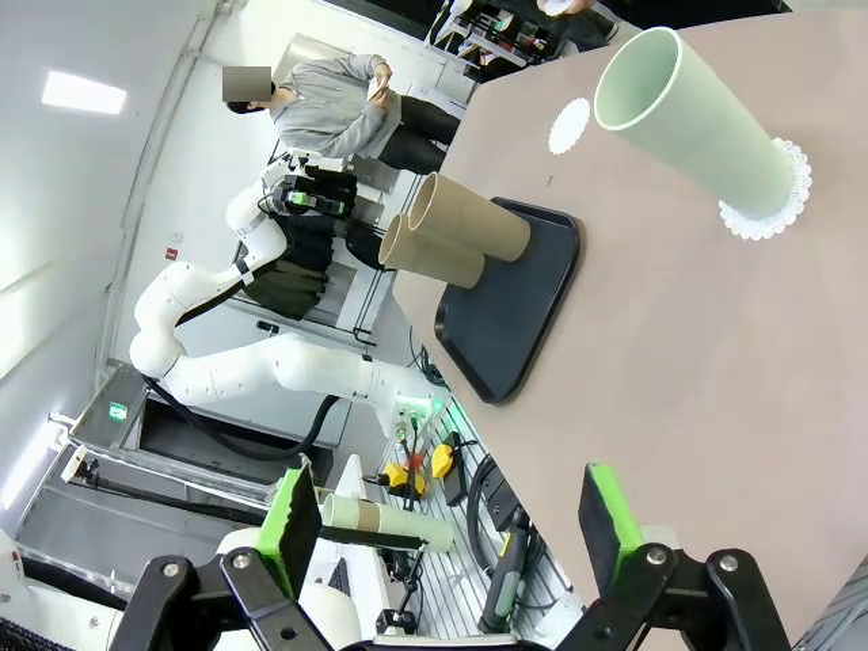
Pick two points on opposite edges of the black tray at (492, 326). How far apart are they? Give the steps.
Real span: about 26.4 cm
Opposite edges: (465, 377), (543, 209)
Apparent span = sqrt((543 - 465)^2 + (377 - 209)^2) = 185 px
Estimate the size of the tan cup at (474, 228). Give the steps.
Real span: about 16.8 cm
Opposite edges: (416, 199), (522, 252)
Apparent span = sqrt((522 - 416)^2 + (252 - 199)^2) = 119 px
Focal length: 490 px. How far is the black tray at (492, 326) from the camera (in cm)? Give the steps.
Distance = focal length * real span / apparent span = 490 * 26.4 / 185 = 69.9 cm
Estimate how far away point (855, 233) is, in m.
0.249
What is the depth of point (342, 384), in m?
1.086
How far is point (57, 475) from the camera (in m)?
2.752
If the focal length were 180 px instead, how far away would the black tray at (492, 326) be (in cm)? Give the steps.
Distance = focal length * real span / apparent span = 180 * 26.4 / 185 = 25.7 cm
